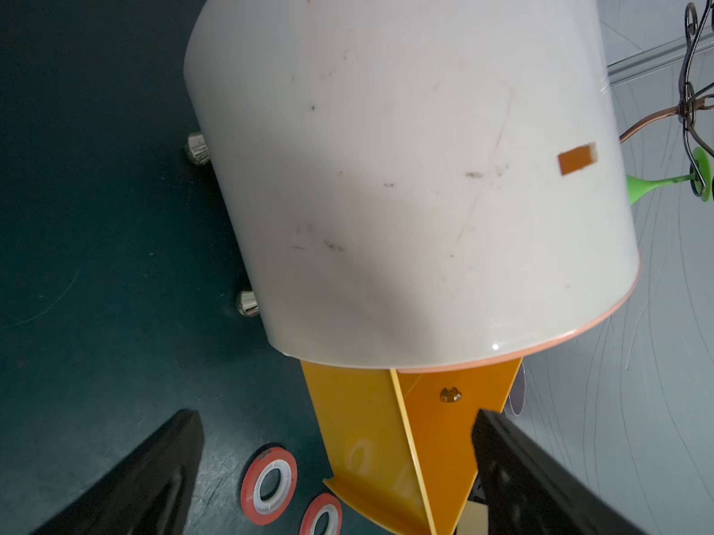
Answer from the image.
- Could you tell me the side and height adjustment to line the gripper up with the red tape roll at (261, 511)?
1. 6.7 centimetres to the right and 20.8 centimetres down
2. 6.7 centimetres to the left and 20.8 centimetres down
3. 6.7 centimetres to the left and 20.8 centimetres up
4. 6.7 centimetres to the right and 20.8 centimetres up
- 2.
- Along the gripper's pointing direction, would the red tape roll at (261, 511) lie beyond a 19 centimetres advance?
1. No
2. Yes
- 1.
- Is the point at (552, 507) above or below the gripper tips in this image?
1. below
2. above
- 1.
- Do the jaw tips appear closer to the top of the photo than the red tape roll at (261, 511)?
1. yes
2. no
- 1.
